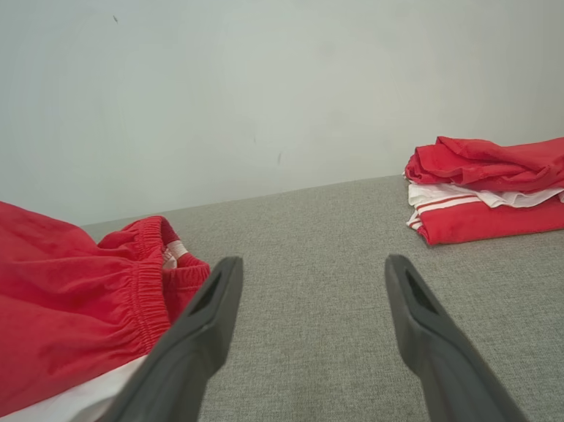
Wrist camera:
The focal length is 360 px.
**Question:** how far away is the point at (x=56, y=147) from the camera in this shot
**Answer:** 0.634 m

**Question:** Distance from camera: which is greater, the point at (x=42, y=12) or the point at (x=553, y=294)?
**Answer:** the point at (x=42, y=12)

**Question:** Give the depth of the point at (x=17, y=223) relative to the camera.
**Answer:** 0.253 m

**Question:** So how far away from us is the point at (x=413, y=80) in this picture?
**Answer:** 0.513 m

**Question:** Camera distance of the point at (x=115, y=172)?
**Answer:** 0.640 m

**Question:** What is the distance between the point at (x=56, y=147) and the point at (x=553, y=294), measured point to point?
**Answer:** 0.706 m

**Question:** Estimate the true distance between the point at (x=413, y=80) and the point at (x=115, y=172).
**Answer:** 0.501 m

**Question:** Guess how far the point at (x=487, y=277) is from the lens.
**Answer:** 0.224 m

